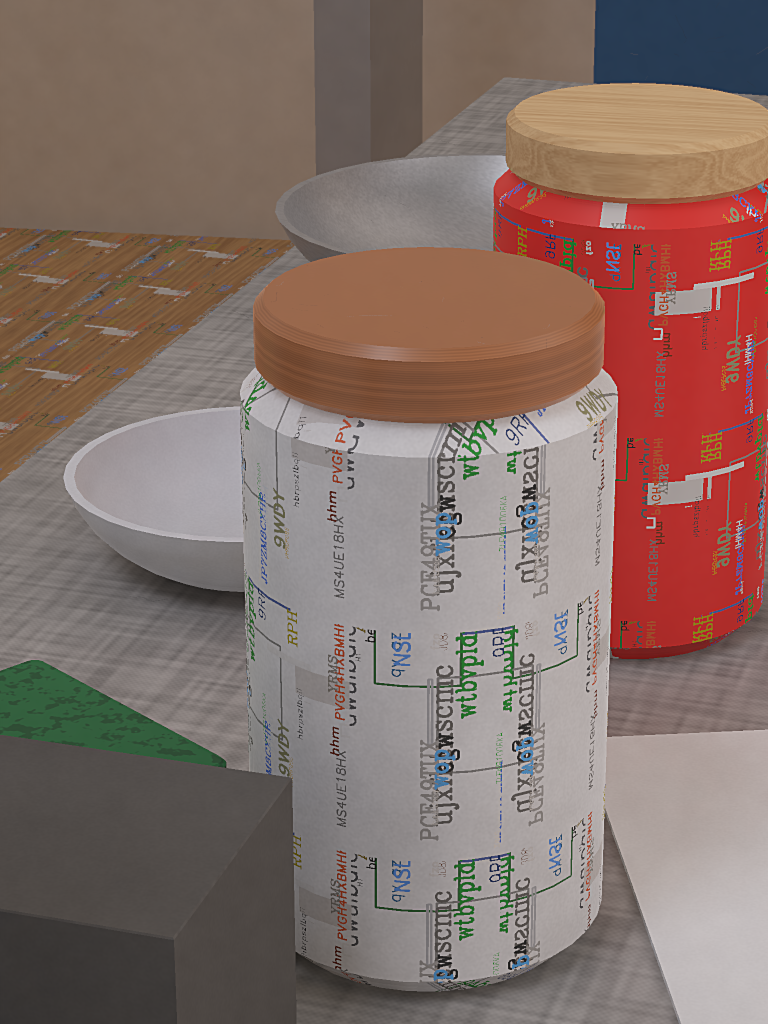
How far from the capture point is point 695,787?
2.066 ft

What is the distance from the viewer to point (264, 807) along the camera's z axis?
49.7cm

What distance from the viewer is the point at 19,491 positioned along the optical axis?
809mm

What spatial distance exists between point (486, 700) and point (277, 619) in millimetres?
45

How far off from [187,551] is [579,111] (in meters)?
0.155

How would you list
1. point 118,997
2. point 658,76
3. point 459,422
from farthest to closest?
point 658,76 → point 459,422 → point 118,997

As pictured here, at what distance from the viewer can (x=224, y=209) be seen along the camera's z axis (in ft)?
13.688

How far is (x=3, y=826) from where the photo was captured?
1.609ft

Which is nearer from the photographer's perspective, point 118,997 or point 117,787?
point 118,997

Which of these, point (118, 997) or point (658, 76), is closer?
point (118, 997)

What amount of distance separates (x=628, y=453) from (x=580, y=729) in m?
0.146

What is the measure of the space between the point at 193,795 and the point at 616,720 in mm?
189

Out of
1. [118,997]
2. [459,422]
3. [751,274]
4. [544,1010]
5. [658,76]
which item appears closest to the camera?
[118,997]

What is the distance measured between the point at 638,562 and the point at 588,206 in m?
0.094

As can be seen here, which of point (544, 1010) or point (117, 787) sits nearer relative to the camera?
point (117, 787)

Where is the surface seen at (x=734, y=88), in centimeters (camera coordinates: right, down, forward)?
(25.2, -30.5, 190.9)

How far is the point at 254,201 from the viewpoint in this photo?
163.74 inches

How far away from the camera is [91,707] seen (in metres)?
0.598

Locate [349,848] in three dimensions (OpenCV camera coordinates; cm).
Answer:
(-0.7, 6.8, 53.5)

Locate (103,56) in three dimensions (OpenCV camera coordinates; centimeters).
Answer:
(-43.5, -70.6, 410.9)

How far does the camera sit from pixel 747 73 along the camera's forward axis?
1.902m

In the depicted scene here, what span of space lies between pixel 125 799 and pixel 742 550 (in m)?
0.245

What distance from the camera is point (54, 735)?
58.6 cm
